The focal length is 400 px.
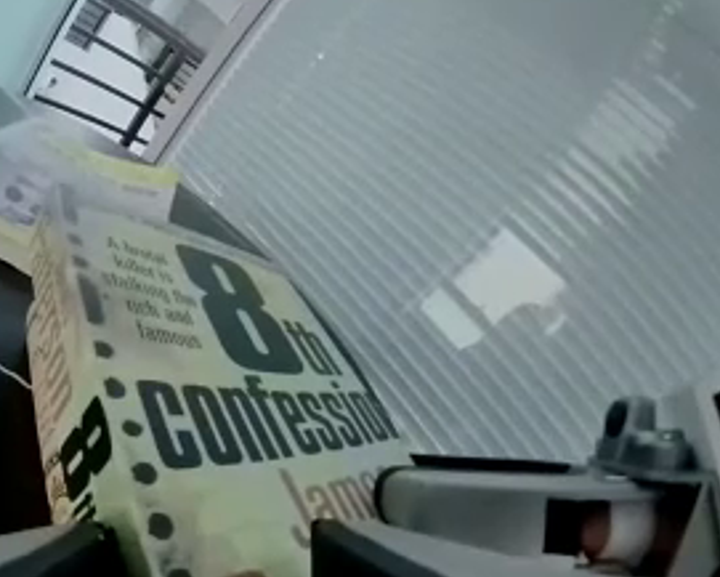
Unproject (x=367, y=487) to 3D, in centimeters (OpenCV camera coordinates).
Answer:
(0.7, 8.0, 15.6)

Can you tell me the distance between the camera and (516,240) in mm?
629

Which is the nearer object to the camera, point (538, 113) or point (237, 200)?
point (538, 113)

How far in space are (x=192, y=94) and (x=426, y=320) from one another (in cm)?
65.6

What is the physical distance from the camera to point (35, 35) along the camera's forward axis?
3.360 ft

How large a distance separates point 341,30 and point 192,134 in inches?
14.37

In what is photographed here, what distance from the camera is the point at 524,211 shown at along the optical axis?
63.2 centimetres

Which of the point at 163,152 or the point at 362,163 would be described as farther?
the point at 163,152

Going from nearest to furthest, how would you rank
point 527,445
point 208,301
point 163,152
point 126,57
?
1. point 208,301
2. point 527,445
3. point 163,152
4. point 126,57

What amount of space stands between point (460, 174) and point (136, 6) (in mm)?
1825

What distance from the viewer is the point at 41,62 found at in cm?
109.9

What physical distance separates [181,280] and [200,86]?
0.80 metres

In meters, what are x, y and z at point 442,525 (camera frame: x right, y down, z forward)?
(0.040, 0.097, 0.159)

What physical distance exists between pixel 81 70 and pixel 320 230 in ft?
5.88

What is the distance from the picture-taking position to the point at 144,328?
0.380ft

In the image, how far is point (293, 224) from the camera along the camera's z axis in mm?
705

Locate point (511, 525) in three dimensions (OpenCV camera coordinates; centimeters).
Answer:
(6.7, 9.3, 15.4)

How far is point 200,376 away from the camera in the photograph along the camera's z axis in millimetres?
131

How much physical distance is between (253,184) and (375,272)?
0.29 meters

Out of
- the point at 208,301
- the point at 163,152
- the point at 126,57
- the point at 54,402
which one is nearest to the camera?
the point at 54,402

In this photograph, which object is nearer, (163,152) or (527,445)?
(527,445)

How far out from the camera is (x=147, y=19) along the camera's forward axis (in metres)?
1.60

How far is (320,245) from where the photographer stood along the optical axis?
69.1 cm
